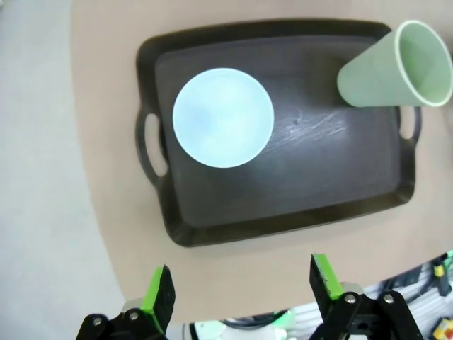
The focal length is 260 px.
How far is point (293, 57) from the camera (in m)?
0.339
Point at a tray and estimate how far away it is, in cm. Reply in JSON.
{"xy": [337, 162], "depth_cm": 37.3}
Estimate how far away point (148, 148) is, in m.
0.335
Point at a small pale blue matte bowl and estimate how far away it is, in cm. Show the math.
Position in the image: (222, 109)
Endpoints: (173, 117), (273, 117)
Apparent size = 273 - 173 = 100 px
Actual size ≈ 12.6 cm
Depth = focal length × actual size / apparent size = 260 × 12.6 / 100 = 32.8 cm
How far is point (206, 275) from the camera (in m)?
0.374
